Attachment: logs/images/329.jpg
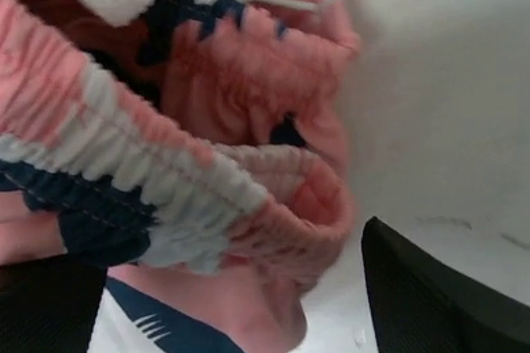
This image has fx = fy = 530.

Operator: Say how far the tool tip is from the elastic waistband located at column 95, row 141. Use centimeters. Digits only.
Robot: 6.8
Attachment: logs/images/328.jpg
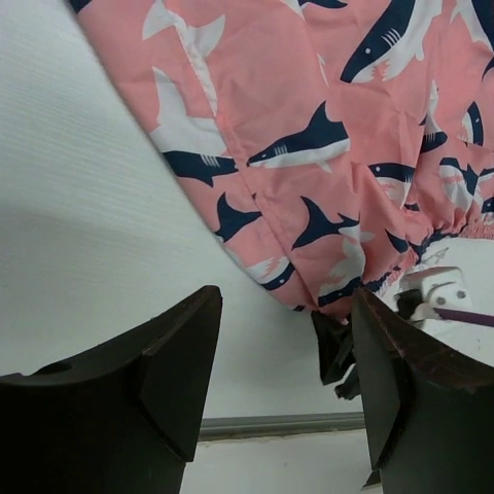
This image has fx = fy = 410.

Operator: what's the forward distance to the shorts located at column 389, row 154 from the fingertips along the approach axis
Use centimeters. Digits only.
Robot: 22.8
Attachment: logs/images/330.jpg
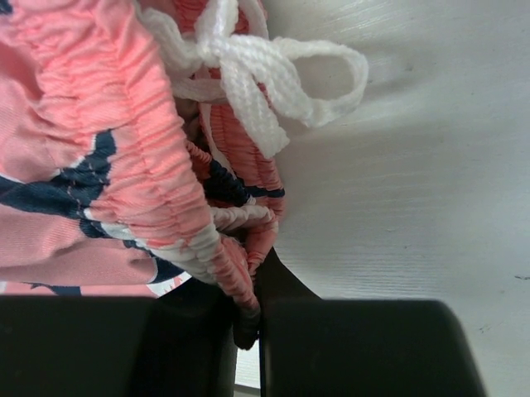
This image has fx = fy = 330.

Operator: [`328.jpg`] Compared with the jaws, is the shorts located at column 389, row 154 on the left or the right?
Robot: right
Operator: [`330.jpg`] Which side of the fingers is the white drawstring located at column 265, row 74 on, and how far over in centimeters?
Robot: right by 0.6
